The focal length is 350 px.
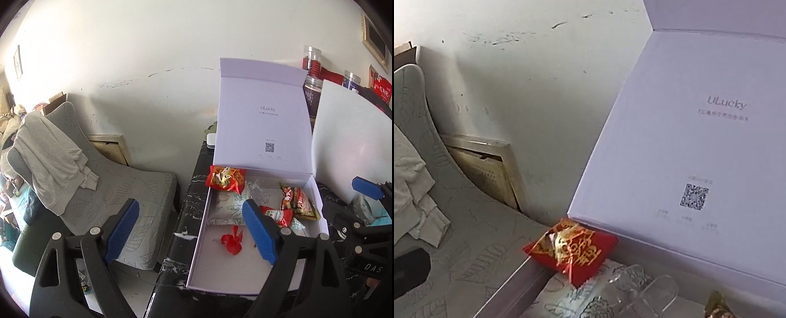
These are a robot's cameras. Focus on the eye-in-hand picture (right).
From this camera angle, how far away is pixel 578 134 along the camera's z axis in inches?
27.52

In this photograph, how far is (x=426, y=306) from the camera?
68.4 cm

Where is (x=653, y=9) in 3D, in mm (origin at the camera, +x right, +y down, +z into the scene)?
(58, -163, 350)

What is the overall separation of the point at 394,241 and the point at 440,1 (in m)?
0.59

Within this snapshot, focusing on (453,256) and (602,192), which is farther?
(453,256)

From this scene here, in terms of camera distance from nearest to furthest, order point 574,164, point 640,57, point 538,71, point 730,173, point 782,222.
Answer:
point 782,222, point 730,173, point 640,57, point 538,71, point 574,164

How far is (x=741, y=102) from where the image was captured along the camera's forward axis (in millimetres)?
282

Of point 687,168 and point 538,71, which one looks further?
point 538,71

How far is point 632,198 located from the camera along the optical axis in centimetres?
29.5

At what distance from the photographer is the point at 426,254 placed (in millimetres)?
160

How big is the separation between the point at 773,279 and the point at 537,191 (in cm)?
73.4

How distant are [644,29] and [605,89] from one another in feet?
0.45

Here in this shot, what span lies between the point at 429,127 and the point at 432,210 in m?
0.22

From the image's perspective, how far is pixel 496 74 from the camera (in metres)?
0.78

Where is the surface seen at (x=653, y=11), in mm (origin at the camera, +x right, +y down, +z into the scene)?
(59, -161, 352)

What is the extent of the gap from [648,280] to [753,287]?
9.0 cm

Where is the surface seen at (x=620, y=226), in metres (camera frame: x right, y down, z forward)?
(0.025, 0.057, 0.292)

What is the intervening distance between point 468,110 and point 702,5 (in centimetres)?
75.9

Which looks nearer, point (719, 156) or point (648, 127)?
point (719, 156)

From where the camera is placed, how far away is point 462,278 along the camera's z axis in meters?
0.75

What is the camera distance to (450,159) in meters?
0.91

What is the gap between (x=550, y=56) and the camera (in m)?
0.65

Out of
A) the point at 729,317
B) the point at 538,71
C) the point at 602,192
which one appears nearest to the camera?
the point at 729,317
